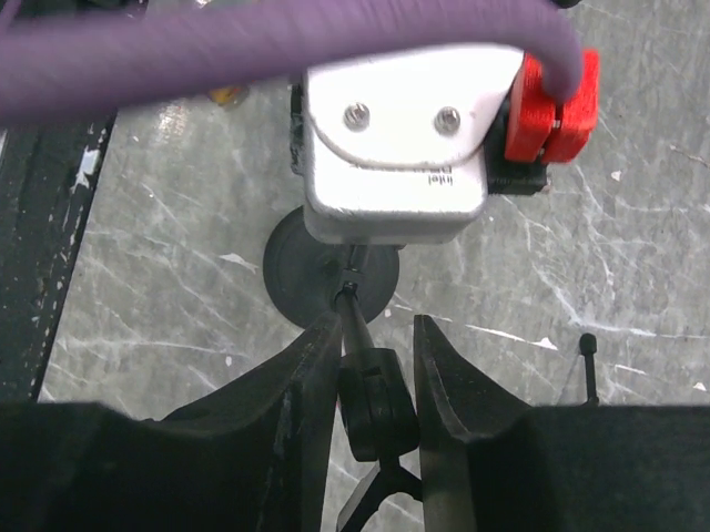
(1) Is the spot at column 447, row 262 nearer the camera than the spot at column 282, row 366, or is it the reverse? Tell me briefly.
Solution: Should be the spot at column 282, row 366.
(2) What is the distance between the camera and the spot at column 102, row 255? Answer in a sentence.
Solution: I'd say 398 mm.
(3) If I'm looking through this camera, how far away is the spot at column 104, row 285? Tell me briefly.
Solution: Around 401 mm.
